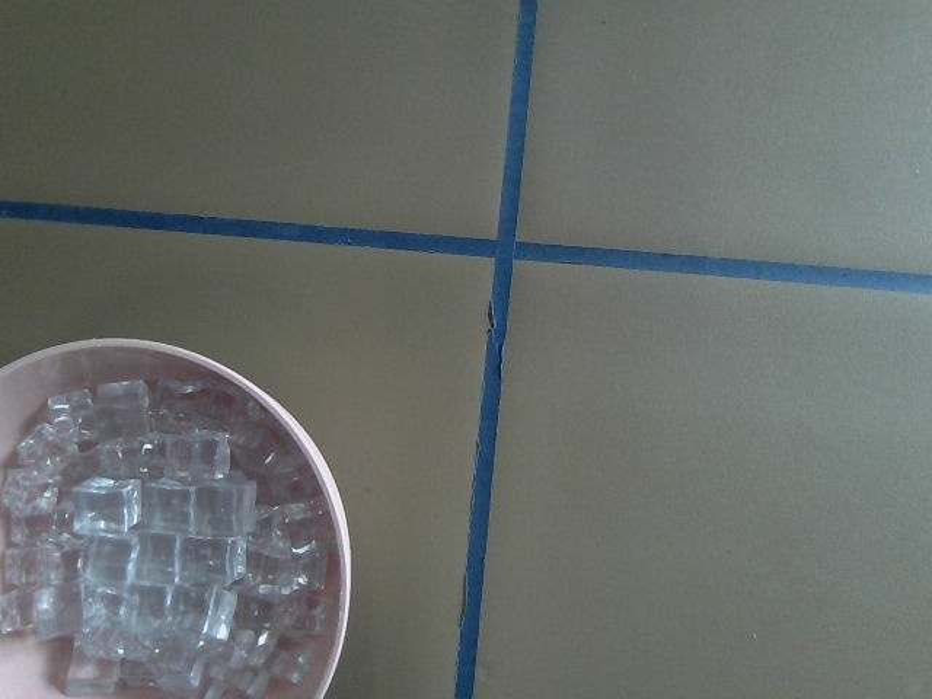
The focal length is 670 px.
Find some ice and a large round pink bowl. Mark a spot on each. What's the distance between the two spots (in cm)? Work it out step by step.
Ice: at (108, 506), depth: about 31.7 cm
Large round pink bowl: at (34, 666), depth: about 33.0 cm
Difference across the image: about 9.4 cm
Depth difference = 33.0 - 31.7 = 1.3 cm
Distance = sqrt(difference across the image^2 + depth difference^2) = sqrt(9.4^2 + 1.3^2) = 9.5 cm
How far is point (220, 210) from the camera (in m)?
0.385
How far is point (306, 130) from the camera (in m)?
0.384
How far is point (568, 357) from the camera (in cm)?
37.3
